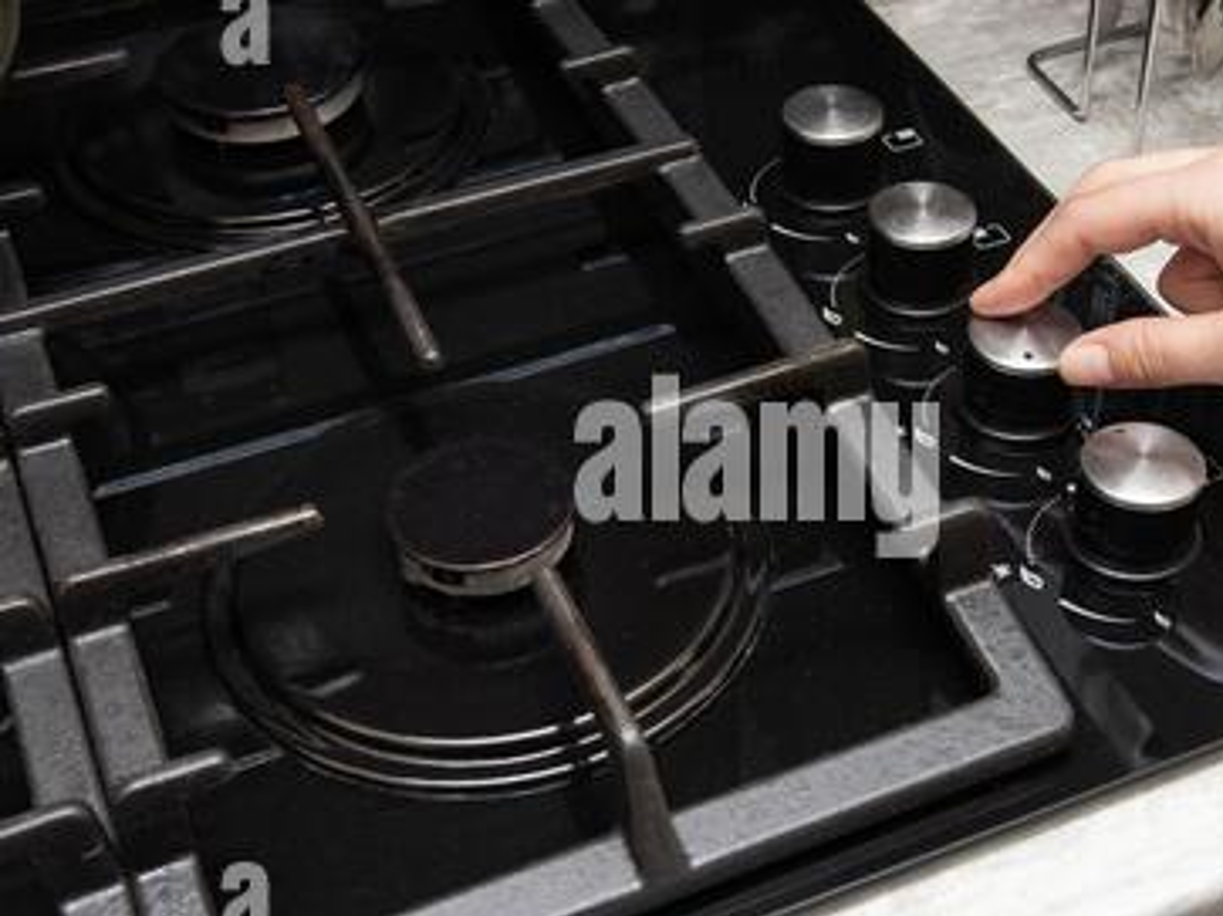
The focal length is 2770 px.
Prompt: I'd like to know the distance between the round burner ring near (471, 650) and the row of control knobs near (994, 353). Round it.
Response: It's about 19 cm.

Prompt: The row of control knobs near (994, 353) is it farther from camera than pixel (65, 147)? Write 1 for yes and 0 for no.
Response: 0

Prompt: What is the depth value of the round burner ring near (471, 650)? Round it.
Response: It's about 82 cm away.

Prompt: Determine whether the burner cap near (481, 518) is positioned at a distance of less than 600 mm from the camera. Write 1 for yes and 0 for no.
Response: 0

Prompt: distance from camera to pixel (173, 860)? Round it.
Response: The depth is 76 cm.

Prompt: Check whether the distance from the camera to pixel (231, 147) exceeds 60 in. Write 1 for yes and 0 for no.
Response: 0

